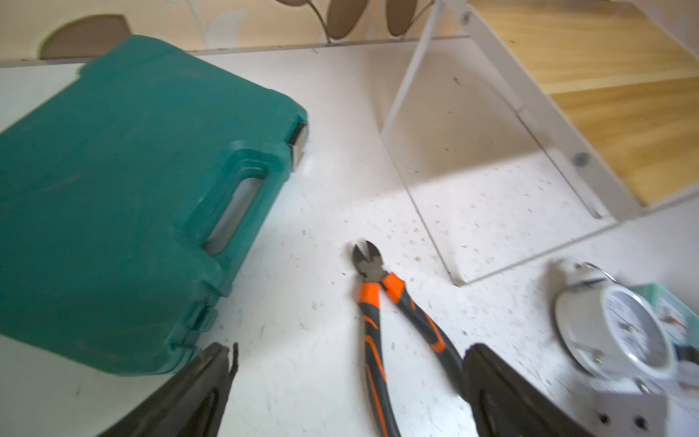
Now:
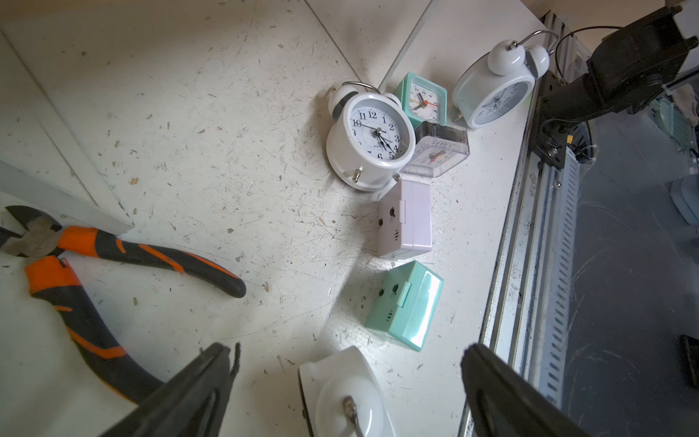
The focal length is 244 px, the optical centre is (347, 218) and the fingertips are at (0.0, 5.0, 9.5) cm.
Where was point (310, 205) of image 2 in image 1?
[528, 350]
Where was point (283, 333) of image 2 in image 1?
out of view
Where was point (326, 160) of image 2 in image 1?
[552, 320]
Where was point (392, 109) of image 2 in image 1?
[644, 311]
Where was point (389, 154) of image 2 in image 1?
[638, 355]
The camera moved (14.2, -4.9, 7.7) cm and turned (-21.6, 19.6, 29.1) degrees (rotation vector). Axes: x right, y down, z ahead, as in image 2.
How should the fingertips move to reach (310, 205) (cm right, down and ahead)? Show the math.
Same point in image 1: (528, 350)
Lens distortion: small
Without the rotation = (528, 350) rotated by (21.6, -19.6, -29.1) degrees = (428, 177)
Parallax in x = 428 - 310 = 118 px
Pixels from centre = 428 - 347 = 81 px
Depth = (focal length * move right - pixels from centre * move ahead) / parallax = (244 * 14.2 - 81 * 7.7) / 118 = (3464.8 - 623.7) / 118 = 2841.1 / 118 = 24.1 cm
Right of the camera = (x - centre x) * depth / focal length = (310 - 347) * 24.1 / 244 = -3.7 cm
Down from the camera = (y - centre y) * depth / focal length = (205 - 218) * 24.1 / 244 = -1.3 cm
From the fingertips = (right, down, depth) - fingertips = (-3.7, -1.3, 24.1) - (0.0, 5.0, 9.5) = (-3.7, -6.3, 14.6) cm
Between the fingers? no
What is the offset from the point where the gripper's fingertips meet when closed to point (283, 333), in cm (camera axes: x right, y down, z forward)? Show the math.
Same point in image 1: out of view, so can't triangulate
Estimated depth ≈ 20.5 cm
Right of the camera ≈ -5.4 cm
Down from the camera ≈ 9.1 cm
From the fingertips = (right, down, depth) - fingertips = (-5.4, 9.1, 20.5) - (0.0, 5.0, 9.5) = (-5.4, 4.1, 11.0) cm
Between the fingers? no
